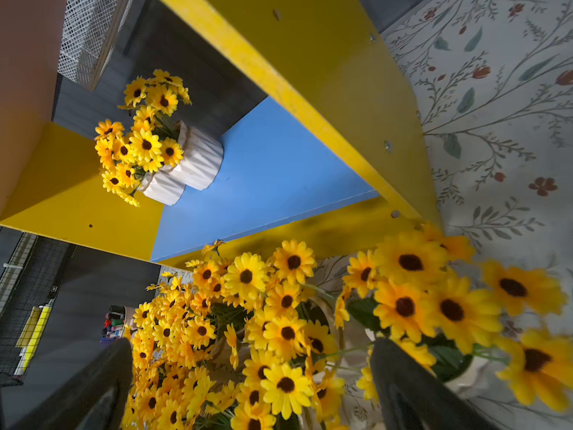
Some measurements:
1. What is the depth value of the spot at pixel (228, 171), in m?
0.386
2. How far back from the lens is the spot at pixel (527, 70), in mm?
296
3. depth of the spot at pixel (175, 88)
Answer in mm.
341
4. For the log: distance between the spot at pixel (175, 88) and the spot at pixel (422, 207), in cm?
34.6
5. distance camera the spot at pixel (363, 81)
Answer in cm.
21.1
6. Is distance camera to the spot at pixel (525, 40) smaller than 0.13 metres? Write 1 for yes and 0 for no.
0
